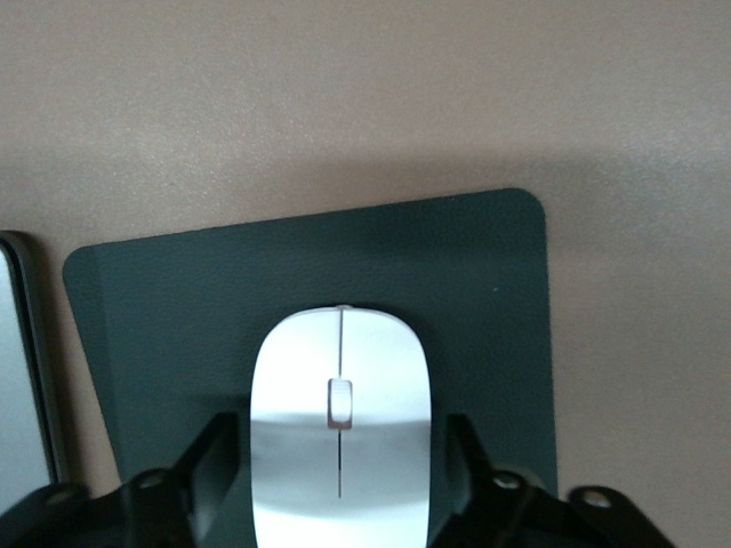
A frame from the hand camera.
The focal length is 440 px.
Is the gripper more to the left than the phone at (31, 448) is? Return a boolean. False
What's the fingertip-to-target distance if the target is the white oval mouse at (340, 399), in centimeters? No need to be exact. Around 4 cm to the white oval mouse at (340, 399).
